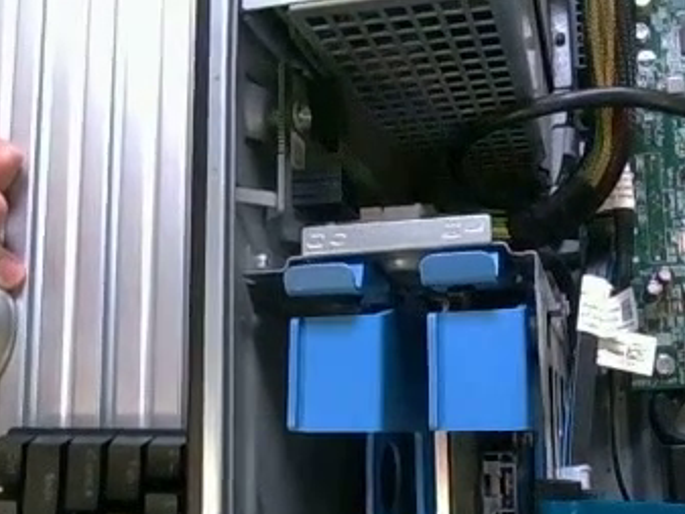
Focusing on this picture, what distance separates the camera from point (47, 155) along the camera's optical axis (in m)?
0.415

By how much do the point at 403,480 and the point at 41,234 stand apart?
0.874 ft

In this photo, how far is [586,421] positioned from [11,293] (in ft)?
0.934

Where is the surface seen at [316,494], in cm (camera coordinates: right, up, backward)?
(-0.7, -6.3, -21.1)

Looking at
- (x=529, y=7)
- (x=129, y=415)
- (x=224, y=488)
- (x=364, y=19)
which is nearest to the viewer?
(x=224, y=488)

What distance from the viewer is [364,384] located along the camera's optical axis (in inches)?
6.90

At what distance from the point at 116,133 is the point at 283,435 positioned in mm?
250

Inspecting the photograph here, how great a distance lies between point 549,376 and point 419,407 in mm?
33

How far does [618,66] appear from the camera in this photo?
9.14 inches

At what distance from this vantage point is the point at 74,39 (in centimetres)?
42.3

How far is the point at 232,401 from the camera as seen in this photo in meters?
0.177

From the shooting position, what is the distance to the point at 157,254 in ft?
1.260

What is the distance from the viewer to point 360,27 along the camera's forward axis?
0.198 m

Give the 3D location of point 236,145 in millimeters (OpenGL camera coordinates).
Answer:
(-24, 26, -194)

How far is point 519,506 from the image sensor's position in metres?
0.161

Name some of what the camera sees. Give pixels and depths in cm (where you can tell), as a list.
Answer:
- disk [358,374]: 17.6 cm
- loose black cable [653,102]

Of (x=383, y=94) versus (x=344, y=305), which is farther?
(x=383, y=94)

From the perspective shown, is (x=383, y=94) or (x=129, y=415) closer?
(x=383, y=94)
